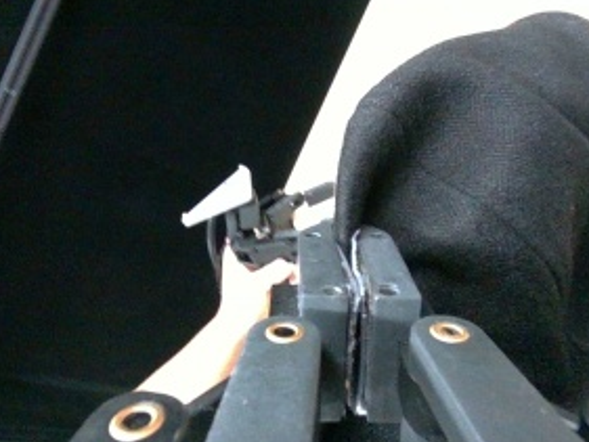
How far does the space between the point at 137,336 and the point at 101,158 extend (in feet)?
1.838

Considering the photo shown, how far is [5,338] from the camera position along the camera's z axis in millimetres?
1230

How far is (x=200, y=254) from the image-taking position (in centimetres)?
140.3

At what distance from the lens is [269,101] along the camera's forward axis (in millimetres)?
1370

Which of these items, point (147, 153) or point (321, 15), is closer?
point (147, 153)

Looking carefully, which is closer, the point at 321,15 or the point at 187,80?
the point at 187,80

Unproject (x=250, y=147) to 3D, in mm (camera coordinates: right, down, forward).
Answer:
(-132, -220, 1379)

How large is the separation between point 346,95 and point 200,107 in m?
0.697

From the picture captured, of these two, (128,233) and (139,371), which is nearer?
(128,233)

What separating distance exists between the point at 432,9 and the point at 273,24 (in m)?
0.824

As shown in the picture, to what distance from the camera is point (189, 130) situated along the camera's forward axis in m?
1.279

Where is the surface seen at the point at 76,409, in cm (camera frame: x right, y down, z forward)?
(-67.0, 58.1, 139.1)

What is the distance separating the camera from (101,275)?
4.226ft

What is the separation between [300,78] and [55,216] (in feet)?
2.609

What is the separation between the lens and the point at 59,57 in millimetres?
1085

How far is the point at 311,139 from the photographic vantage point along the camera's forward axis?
0.718m

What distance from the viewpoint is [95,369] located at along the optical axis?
4.529 feet

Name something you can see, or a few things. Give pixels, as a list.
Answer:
- fabric [531, 179]
